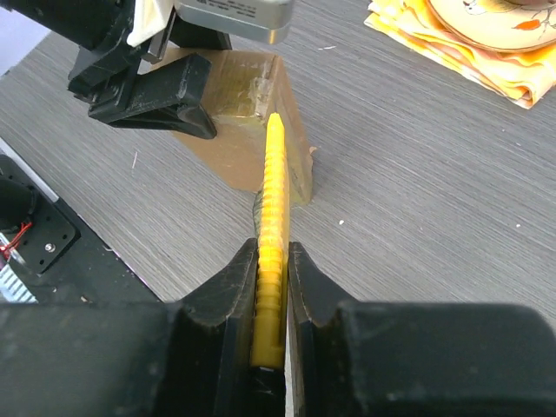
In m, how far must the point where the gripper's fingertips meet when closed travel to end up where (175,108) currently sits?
0.103

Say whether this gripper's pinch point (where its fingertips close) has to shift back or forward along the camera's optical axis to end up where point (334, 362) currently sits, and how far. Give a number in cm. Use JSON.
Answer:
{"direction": "back", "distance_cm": 10.4}

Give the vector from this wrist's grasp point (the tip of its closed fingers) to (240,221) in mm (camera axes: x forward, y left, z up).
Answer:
(241, 42, 2)

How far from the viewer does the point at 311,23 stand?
46.5 centimetres

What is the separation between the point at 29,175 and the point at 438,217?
20.92 inches

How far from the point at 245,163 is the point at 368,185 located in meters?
0.150

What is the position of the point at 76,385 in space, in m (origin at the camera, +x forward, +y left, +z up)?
(0.029, 0.018, -0.015)

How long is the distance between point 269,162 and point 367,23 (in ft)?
1.304

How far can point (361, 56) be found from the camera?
0.432m

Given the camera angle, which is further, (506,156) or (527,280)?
(506,156)

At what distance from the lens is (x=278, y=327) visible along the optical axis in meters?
0.099

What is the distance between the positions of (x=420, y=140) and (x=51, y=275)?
46.4 cm

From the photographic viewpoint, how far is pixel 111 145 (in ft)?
1.514

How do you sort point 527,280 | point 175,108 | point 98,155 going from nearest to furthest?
point 175,108
point 527,280
point 98,155

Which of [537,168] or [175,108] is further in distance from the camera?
[537,168]

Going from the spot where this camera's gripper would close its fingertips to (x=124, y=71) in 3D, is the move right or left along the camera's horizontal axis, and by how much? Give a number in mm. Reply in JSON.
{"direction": "left", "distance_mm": 77}

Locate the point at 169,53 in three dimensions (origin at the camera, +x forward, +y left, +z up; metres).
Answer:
(0.237, 0.077, 0.109)

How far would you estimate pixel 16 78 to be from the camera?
1.785 ft

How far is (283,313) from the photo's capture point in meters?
0.104

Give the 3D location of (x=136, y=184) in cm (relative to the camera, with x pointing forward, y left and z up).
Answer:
(43.3, 18.2, 3.0)

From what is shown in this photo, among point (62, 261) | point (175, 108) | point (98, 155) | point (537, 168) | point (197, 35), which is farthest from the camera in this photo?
point (98, 155)

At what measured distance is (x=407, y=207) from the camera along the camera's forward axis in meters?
0.360

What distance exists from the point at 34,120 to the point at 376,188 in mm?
505

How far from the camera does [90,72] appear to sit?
0.173 m

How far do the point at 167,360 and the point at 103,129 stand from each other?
20.21 inches

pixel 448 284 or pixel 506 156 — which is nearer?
pixel 448 284

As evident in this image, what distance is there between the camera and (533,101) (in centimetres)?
35.6
